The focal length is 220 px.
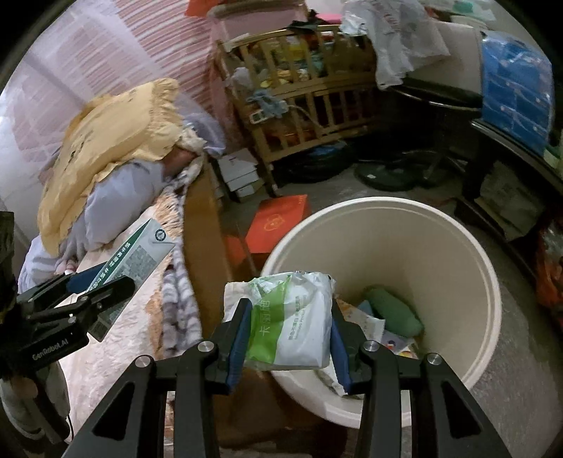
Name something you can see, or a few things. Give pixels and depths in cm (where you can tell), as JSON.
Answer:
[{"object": "orange box", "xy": [278, 222], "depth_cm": 82.9}, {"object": "cream bin", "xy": [486, 282]}]

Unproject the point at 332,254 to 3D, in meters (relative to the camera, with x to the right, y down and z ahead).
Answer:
(0.070, 0.007, 0.306)

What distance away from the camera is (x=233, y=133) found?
129.4cm

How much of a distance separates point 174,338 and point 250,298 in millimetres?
134

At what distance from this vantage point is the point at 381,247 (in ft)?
1.02

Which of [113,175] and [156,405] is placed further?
[113,175]

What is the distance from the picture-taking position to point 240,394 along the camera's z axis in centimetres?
15.7

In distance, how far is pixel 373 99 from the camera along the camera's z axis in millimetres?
880

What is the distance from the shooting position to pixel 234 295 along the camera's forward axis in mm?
130

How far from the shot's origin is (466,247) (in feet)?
0.61

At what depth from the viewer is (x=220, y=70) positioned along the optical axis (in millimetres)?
998

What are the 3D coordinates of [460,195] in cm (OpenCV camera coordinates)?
(74.6, -22.6, 66.6)

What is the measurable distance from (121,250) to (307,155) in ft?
3.38

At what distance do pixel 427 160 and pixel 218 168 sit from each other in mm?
1165

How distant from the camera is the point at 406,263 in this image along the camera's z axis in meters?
0.31

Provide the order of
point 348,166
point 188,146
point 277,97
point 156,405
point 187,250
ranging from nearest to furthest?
point 156,405
point 187,250
point 188,146
point 277,97
point 348,166

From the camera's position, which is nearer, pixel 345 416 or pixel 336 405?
pixel 345 416

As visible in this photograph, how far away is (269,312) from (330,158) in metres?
1.07
